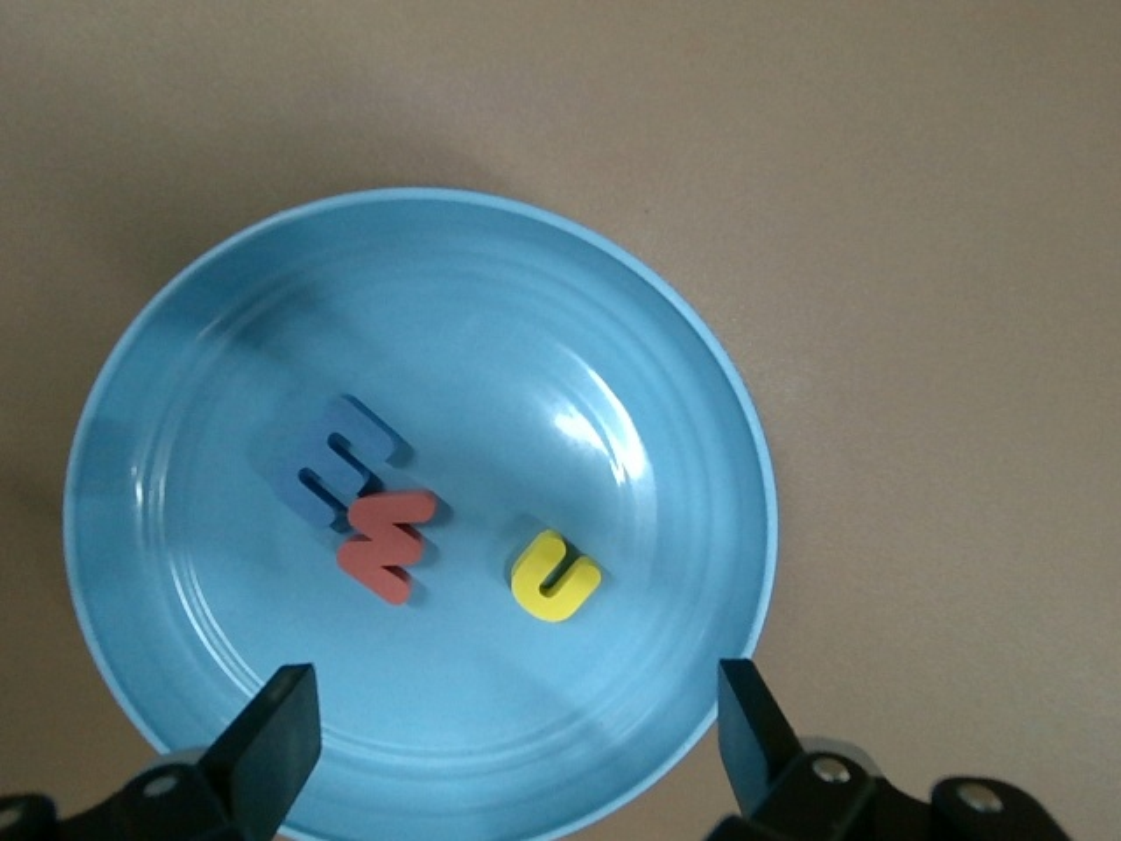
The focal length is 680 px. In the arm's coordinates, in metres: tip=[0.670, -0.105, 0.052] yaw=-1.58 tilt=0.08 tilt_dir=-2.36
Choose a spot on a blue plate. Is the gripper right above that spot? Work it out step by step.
Blue plate: pixel (701, 375)
Going straight down, the gripper lands at: (519, 597)
Offset right in the picture ≈ 0.053 m
Offset up in the picture ≈ 0.066 m
Picture right, in the arm's axes = (cos(yaw), sin(yaw)) = (cos(-1.58), sin(-1.58)) = (-0.009, -1.000)
Picture up, in the arm's axes = (-sin(yaw), cos(yaw)) = (1.000, -0.009)
Move = offset right × picture right + offset up × picture up = 0.053 × (-0.009, -1.000) + 0.066 × (1.000, -0.009) = (0.066, -0.054) m
Goal = tip + move = (0.670, -0.105) + (0.066, -0.054) = (0.736, -0.159) m
Distance to move = √(0.066² + (-0.054)²) = 0.085 m
Lined up (within 0.02 m)? 0.085 ≥ 0.02, so no
